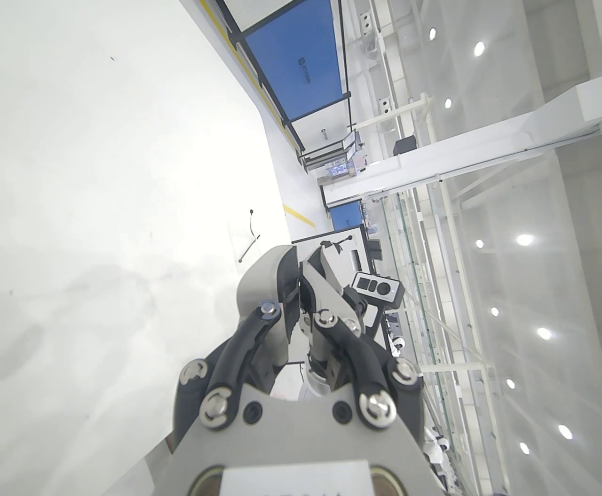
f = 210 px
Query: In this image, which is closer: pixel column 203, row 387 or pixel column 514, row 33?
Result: pixel column 203, row 387
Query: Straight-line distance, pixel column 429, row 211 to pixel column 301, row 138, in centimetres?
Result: 291
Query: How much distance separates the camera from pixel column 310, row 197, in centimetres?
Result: 299
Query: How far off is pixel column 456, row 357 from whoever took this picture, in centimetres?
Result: 395
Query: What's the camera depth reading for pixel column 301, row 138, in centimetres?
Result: 259
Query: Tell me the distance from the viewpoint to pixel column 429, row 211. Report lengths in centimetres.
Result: 399
